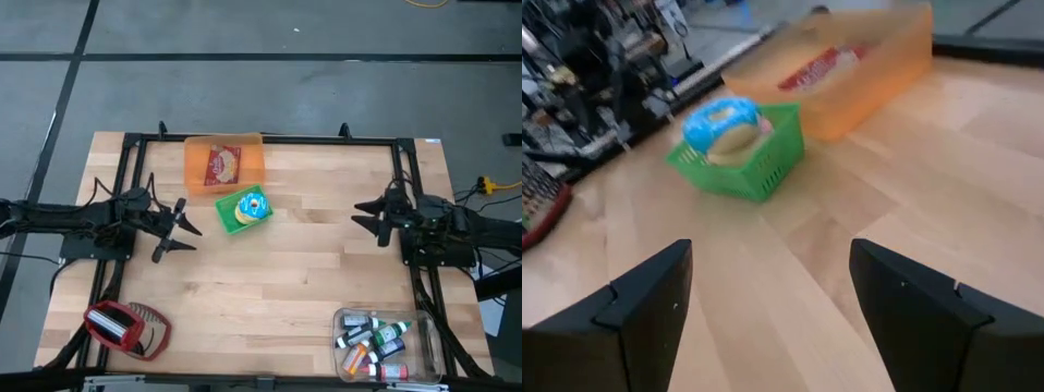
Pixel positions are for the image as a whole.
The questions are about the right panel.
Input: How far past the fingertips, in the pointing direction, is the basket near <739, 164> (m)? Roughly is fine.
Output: 0.24 metres.
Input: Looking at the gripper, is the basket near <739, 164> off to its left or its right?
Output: Left.
